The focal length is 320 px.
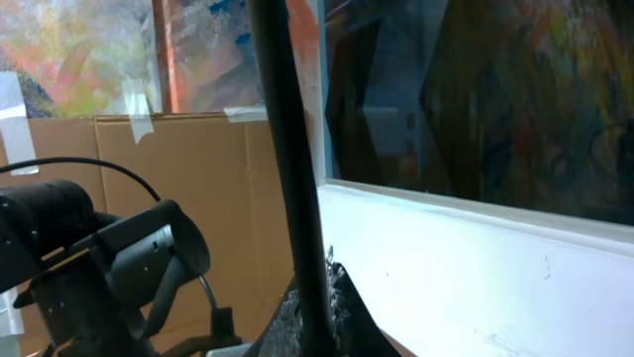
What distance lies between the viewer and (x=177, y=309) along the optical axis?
36.32 inches

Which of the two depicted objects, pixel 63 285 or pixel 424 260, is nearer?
pixel 63 285

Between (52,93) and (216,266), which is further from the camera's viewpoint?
(216,266)

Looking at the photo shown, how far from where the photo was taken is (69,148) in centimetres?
77.2

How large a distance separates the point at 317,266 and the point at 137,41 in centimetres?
96.2

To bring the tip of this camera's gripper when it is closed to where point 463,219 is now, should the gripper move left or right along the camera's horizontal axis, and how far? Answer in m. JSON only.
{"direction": "right", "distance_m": 0.277}

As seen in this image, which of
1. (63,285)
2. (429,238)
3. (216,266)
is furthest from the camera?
(216,266)

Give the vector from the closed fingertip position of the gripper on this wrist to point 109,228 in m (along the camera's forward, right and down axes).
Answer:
(0.143, -0.152, 0.004)

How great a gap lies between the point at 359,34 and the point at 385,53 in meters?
0.110

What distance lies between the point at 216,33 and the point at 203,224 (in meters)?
0.549

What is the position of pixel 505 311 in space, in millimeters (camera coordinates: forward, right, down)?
(539, 325, 229)

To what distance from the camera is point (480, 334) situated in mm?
587

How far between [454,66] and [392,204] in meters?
0.588

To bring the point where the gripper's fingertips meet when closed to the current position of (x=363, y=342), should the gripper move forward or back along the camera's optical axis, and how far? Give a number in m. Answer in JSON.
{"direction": "back", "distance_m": 0.040}

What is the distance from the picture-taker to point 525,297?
50.7 centimetres

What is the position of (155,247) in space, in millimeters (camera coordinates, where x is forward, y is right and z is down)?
(239, -119, 53)

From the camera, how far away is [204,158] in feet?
3.004

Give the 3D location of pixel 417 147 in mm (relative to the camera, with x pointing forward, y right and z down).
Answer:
(1093, 353, -100)

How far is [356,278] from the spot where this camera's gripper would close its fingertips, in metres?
0.894

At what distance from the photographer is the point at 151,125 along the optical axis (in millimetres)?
849

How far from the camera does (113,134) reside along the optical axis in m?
0.812

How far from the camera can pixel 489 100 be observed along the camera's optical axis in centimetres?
104.0

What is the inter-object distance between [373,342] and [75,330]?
26.2cm

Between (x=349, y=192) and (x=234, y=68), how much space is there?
494 millimetres

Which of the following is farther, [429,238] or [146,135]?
[146,135]

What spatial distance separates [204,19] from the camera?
2.942 feet

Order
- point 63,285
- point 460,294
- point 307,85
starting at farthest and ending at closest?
point 307,85
point 460,294
point 63,285
